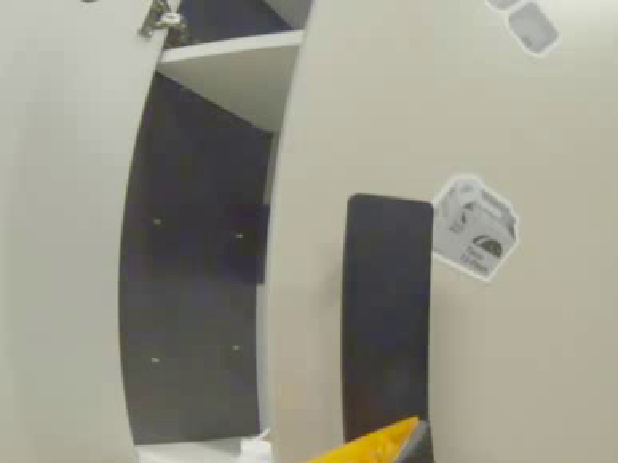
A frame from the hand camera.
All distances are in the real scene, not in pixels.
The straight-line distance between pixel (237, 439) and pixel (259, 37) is 529 mm.
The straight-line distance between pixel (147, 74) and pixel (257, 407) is 497 mm.
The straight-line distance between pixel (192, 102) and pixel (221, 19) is 121 mm.
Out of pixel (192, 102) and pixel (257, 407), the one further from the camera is pixel (257, 407).
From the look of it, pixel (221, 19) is 585 mm from the camera.
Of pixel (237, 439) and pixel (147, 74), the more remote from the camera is pixel (237, 439).
